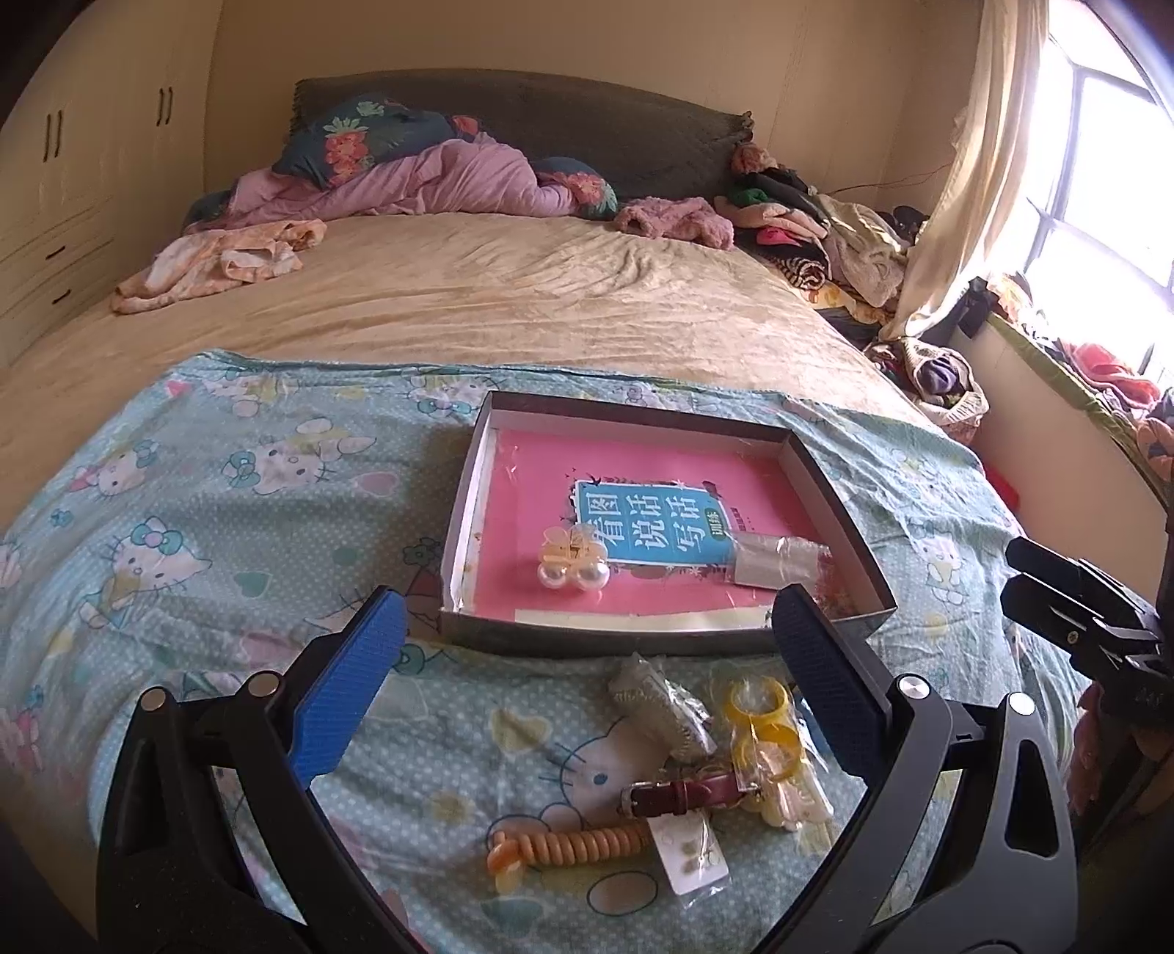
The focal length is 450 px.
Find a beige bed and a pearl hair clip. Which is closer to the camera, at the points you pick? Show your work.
Beige bed: at (478, 294), depth ≈ 65.6 cm
Pearl hair clip: at (573, 566), depth ≈ 26.7 cm
Compare the depths: 26.7 < 65.6
Closer: pearl hair clip
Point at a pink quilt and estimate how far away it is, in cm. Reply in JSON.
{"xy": [412, 184], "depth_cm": 112.0}
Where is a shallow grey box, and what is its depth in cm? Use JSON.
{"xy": [470, 470], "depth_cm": 31.1}
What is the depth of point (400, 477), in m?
0.321
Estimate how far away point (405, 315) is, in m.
0.553
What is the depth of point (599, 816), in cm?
17.7
